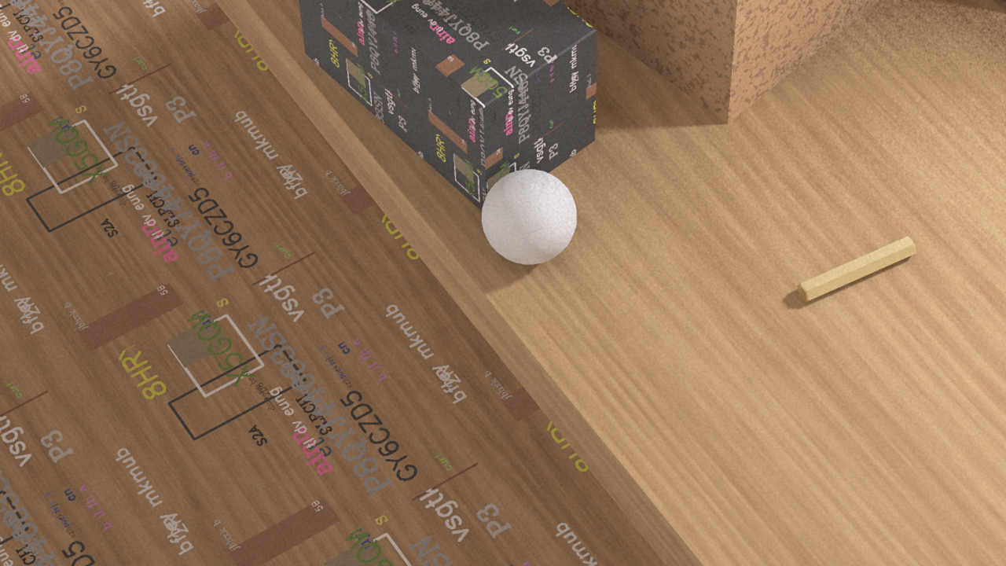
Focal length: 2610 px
Operator: I'm wondering how far the ball @ 529,216 is from the spot at pixel 386,88. Round it. Use a full sentence.
Robot: Going straight from the spot at pixel 386,88 to the ball @ 529,216 covers 10 centimeters.
Operator: Estimate how far from the lens the spot at pixel 386,88 is. Round it. Use a full sentence.
Robot: The distance between the camera and the spot at pixel 386,88 comes out to 113 centimeters.
Operator: Pick the nearer of the spot at pixel 801,369 and the spot at pixel 309,125. Use a full sentence.
Robot: Of the spot at pixel 801,369 and the spot at pixel 309,125, the one in front from the camera's view is the spot at pixel 801,369.
Operator: Is the ball @ 529,216 at less than 40 centimeters from the camera? Answer yes or no.
Robot: no
Operator: The spot at pixel 535,151 — depth? Round it. Use a full sentence.
Robot: The distance between the camera and the spot at pixel 535,151 comes out to 111 centimeters.
